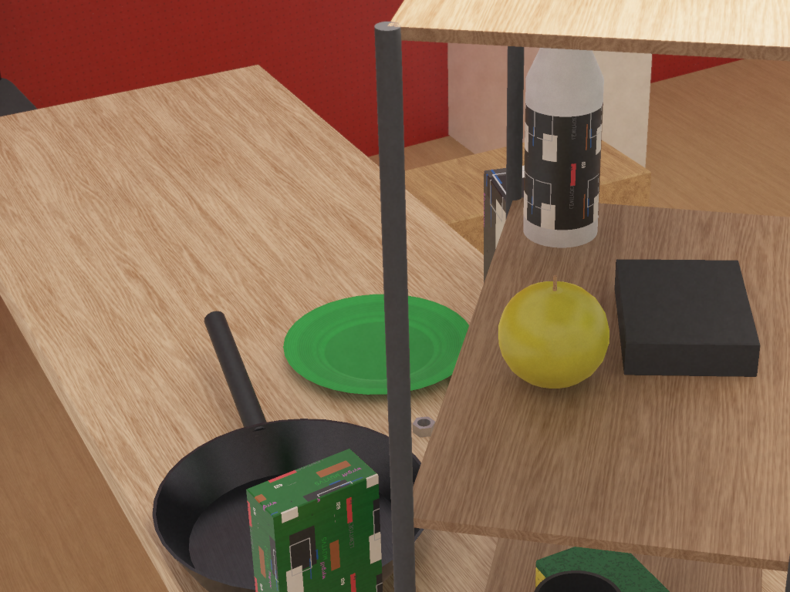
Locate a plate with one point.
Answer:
(357, 344)

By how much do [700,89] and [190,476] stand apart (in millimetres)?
3190

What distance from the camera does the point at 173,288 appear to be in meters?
1.737

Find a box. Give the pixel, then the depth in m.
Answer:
(685, 318), 1.018 m

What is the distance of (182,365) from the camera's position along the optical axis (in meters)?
1.596

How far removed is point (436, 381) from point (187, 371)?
25.9 centimetres

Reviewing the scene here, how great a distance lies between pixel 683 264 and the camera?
1.083 meters

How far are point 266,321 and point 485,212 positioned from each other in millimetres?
267

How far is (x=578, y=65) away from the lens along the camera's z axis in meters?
1.098

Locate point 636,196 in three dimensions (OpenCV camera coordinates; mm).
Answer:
(431, -177, 2770)

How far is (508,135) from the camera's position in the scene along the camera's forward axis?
120.7 cm

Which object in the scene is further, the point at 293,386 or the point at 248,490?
the point at 293,386

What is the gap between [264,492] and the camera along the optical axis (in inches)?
43.75

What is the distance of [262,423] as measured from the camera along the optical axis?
1.422 m

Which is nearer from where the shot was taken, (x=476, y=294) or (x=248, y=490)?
(x=248, y=490)

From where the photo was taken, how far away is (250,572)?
1.304 meters

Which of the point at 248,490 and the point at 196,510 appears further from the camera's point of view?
the point at 196,510

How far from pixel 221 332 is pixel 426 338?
0.752ft

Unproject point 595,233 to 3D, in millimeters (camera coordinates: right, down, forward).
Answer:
(152, -47, 1173)
